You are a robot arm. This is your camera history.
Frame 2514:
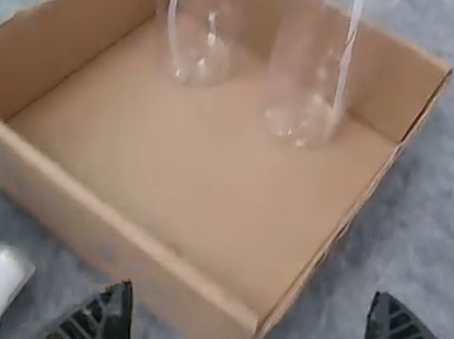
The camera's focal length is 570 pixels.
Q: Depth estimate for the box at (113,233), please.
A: approx. 19.1cm
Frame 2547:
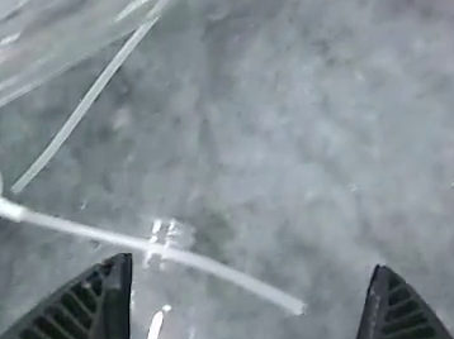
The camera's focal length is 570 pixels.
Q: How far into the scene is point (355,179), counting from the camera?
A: approx. 19.8cm
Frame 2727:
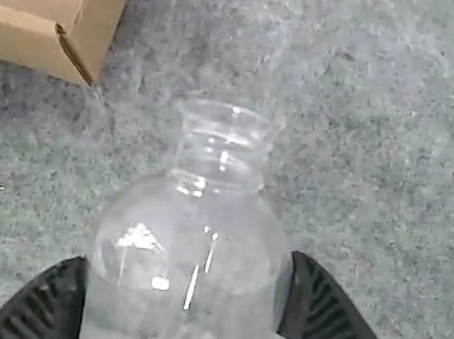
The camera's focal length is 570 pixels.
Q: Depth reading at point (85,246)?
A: approx. 21.1cm
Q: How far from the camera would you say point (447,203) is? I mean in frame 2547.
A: approx. 19.7cm
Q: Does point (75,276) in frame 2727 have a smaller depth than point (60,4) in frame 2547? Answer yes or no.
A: yes
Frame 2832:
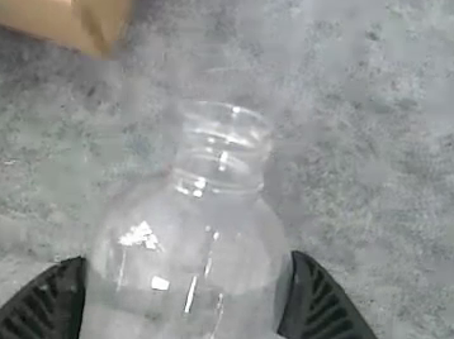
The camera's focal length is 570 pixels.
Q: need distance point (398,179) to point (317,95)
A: approx. 4.2cm
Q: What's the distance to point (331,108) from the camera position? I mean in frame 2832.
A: approx. 21.5cm
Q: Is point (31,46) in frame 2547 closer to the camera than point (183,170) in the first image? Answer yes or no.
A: yes
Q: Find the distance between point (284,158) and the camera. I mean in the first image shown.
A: approx. 28.0cm
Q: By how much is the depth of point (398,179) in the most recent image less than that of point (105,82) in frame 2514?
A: 7.9cm
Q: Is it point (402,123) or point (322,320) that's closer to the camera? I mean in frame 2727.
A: point (322,320)
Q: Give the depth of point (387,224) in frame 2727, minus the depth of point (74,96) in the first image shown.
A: -6.6cm
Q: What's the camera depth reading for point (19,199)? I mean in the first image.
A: approx. 23.6cm
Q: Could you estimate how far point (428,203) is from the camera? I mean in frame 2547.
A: approx. 19.7cm
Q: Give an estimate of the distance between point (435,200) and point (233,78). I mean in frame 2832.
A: approx. 8.6cm
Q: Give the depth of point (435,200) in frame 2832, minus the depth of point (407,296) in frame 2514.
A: -4.0cm
